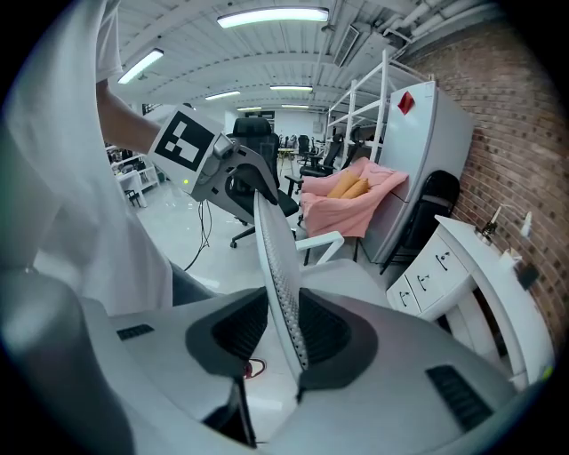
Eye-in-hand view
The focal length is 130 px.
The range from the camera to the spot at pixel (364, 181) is 3 ft.
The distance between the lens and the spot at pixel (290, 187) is 4 ft.
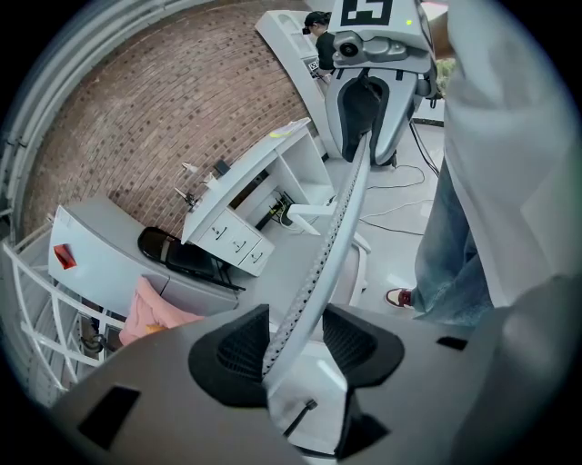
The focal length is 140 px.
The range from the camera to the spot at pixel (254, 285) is 4 ft.
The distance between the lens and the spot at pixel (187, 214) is 3 ft.
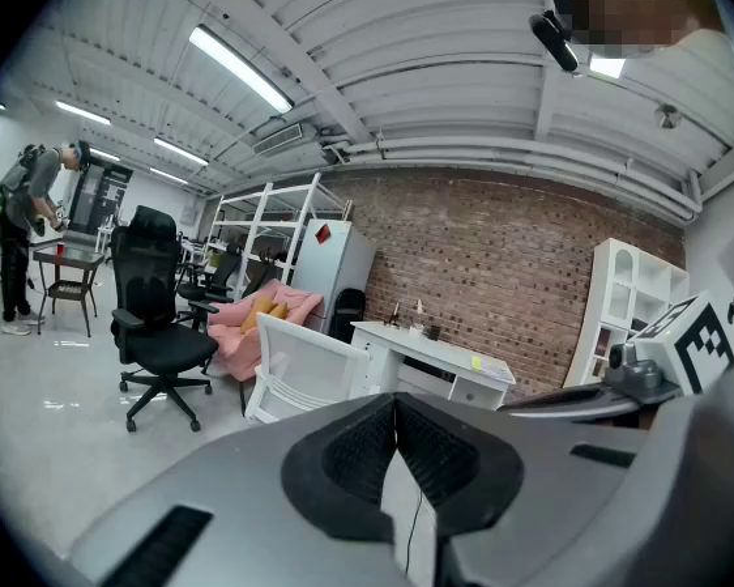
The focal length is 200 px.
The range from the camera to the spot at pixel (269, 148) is 8 ft.
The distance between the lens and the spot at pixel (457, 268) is 6 ft.
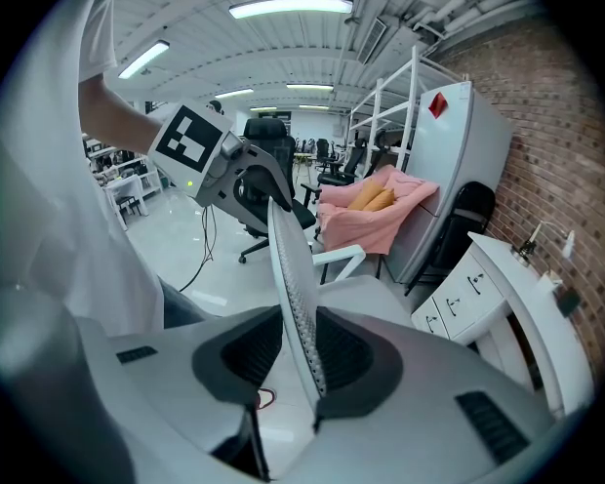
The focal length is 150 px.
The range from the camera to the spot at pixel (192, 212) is 6 ft.
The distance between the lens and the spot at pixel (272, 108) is 13 ft.
